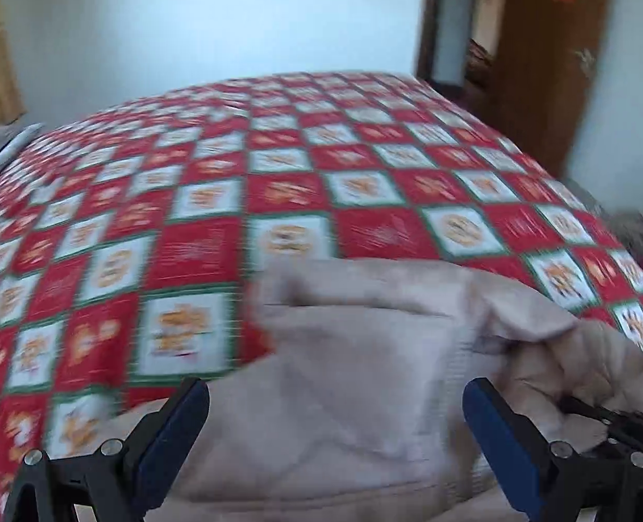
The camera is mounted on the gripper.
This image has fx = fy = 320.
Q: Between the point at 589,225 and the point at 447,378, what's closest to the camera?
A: the point at 447,378
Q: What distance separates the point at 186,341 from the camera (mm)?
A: 228 mm
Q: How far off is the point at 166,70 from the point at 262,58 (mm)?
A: 498 mm
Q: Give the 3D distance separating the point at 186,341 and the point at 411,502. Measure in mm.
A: 188 mm
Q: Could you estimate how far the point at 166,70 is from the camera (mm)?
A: 1331 mm
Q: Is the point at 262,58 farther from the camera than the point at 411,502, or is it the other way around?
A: the point at 262,58
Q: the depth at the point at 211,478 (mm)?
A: 142 mm
